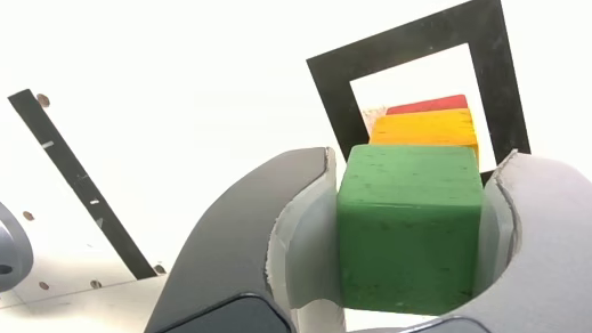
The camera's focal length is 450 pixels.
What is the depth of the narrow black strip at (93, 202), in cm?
30.1
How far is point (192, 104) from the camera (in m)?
0.26
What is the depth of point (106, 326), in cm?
37.5
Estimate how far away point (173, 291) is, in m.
0.08
